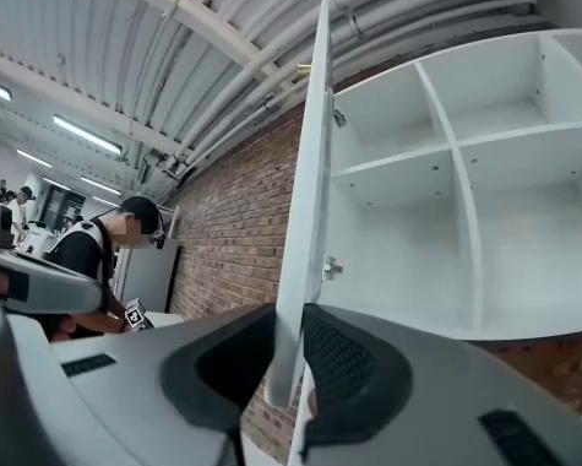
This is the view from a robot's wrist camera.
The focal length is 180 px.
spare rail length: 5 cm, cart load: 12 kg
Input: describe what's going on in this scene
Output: a gripper with dark fingers is closed around the edge of a white panel next to an open, empty white cabinet. behind it there's a brick wall with pipes running along the top. on the left, a person in a dark cap is looking down, with more people further back in the room.
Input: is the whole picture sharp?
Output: no, it's a bit soft and blurry in places
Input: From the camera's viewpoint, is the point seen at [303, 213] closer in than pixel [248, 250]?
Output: yep
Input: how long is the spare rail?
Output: 5 cm
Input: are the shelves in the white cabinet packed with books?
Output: no, they're empty
